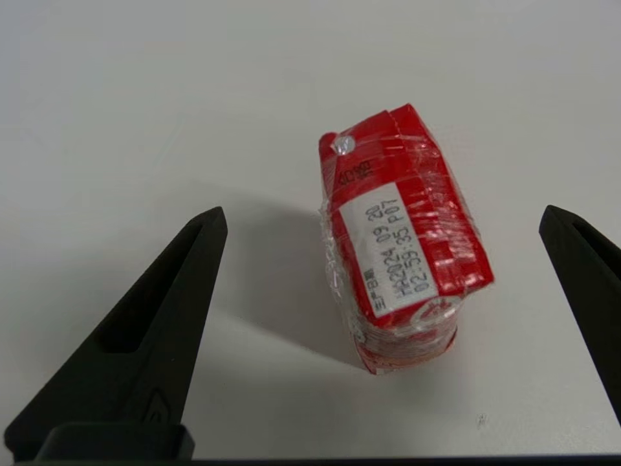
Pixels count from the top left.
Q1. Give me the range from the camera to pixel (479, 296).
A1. Somewhere near 160 millimeters.

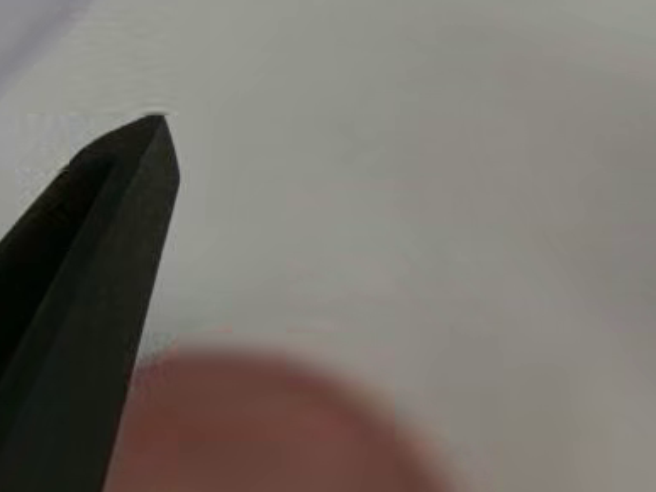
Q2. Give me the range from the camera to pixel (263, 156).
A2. Somewhere near 378 millimeters.

